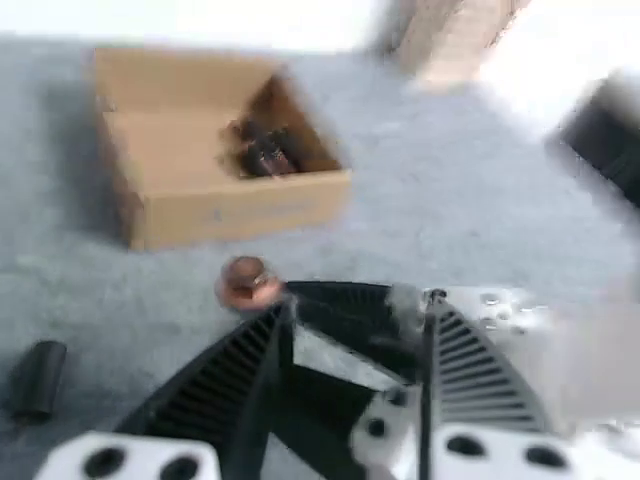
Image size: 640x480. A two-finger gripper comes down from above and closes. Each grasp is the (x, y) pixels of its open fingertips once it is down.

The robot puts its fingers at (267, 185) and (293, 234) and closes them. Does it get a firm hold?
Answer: Yes

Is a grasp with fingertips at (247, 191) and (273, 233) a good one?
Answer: Yes

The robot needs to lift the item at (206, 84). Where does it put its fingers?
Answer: [[77, 122], [126, 124]]

